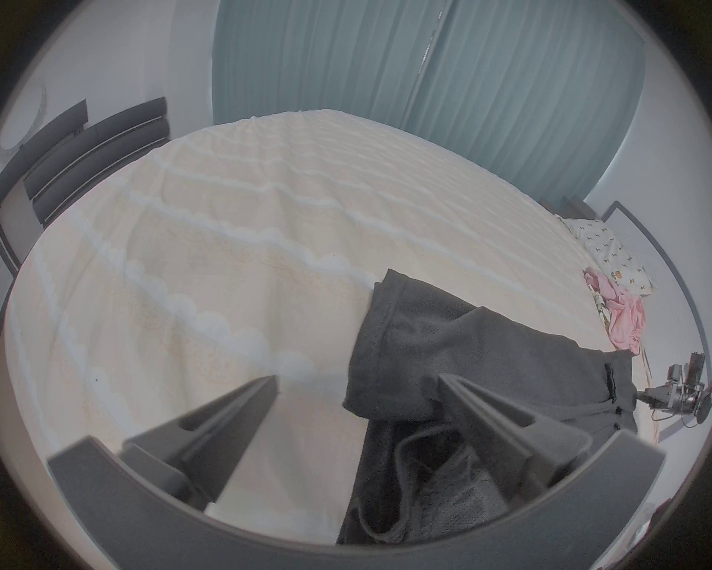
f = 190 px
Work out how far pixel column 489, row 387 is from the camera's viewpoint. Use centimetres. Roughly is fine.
Approx. 11 cm
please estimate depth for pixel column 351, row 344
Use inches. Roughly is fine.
Approx. 4 in
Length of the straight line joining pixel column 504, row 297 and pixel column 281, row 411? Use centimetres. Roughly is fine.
Approx. 23 cm
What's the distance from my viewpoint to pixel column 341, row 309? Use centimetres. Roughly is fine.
Approx. 12 cm
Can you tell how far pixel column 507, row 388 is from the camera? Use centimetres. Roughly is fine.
Approx. 11 cm
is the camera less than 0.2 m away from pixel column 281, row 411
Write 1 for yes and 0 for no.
1
